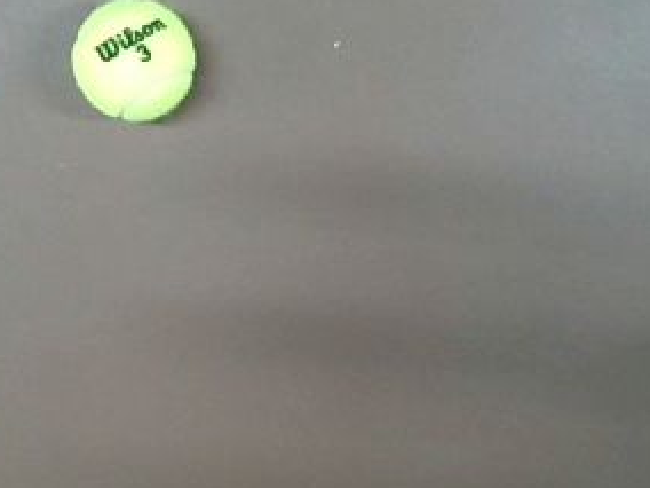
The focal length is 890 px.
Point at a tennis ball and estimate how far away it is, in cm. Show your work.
Position in the image: (131, 60)
Edges: (72, 60), (197, 60)
Span in the image = 197 - 72 = 125 px
Real span ≈ 6.9 cm
Distance from the camera = focal length × real span / span in the image = 890 × 6.9 / 125 = 49.1 cm
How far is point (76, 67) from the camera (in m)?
0.491
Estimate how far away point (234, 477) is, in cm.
59.3
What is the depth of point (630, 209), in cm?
57.5
